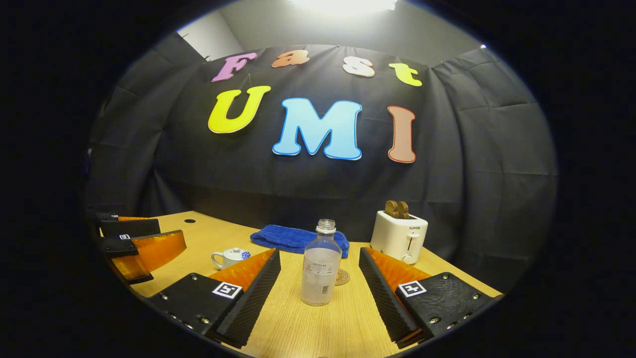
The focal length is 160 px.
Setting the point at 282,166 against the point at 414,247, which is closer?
the point at 414,247

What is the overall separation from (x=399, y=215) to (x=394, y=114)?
523 mm

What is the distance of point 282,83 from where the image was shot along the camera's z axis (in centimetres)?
62.6

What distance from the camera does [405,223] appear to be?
0.35 meters

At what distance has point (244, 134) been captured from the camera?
609mm

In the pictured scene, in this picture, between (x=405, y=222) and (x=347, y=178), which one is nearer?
(x=405, y=222)

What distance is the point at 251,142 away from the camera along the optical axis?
607mm

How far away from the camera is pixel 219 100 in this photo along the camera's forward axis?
59.4 centimetres

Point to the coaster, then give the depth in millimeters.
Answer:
[341, 277], 317 millimeters

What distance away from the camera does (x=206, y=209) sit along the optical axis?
611 mm

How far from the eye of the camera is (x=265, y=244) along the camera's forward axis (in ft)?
1.48

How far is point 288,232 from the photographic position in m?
0.55

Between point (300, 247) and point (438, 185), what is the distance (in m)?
0.65

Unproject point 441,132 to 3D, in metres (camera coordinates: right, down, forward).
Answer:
(0.622, -0.296, 0.586)

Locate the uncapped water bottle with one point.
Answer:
(320, 266)

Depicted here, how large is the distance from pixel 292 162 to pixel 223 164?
1.067 feet

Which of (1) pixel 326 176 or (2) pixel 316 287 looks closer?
(2) pixel 316 287

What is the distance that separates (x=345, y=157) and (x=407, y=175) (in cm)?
28.6

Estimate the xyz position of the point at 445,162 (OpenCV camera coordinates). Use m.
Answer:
(0.605, -0.115, 0.571)
